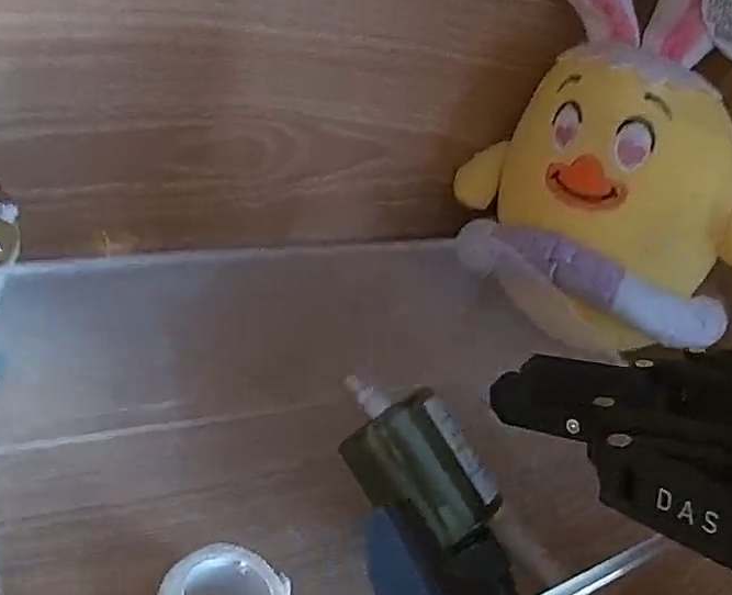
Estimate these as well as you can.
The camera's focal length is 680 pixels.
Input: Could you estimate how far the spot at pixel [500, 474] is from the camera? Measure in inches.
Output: 11.8 in.
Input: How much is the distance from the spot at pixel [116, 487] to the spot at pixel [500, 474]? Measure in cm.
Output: 17.1 cm.
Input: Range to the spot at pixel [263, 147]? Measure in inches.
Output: 14.1 in.
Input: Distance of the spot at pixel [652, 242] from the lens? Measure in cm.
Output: 34.0 cm.
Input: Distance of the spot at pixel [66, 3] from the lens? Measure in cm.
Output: 25.5 cm.
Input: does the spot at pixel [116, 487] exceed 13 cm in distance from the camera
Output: Yes.
